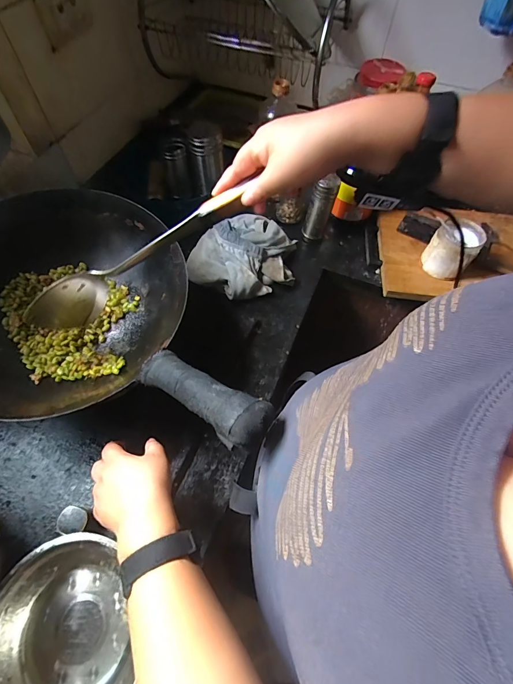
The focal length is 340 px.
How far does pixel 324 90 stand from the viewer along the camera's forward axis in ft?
3.103

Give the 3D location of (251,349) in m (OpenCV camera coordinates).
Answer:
(-0.010, 0.012, 0.640)

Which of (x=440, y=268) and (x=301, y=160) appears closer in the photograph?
(x=301, y=160)

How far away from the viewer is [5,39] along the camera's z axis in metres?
0.511

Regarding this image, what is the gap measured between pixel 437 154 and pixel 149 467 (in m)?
0.433

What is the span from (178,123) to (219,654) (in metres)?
1.031

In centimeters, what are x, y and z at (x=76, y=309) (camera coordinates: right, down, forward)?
(-30.3, -5.5, 56.4)

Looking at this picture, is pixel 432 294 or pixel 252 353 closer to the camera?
pixel 252 353

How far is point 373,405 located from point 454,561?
7.7 centimetres

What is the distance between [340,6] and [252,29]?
0.212 metres

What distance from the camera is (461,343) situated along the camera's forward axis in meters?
0.182

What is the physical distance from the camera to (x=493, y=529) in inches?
5.09

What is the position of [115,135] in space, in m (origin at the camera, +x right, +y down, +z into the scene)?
(-0.346, -0.508, 0.801)

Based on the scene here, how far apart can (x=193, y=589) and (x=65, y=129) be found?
82.4 centimetres

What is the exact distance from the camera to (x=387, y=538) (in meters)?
0.143

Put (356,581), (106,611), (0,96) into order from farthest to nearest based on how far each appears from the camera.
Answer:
1. (0,96)
2. (106,611)
3. (356,581)

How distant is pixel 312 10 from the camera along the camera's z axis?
0.676 meters

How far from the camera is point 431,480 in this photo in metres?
0.150

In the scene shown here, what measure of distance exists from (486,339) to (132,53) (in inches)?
42.32

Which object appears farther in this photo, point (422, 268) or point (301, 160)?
point (422, 268)

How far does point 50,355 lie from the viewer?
52.0cm

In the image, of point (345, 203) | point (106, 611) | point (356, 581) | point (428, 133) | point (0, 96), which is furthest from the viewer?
point (345, 203)

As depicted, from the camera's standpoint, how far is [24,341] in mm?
531
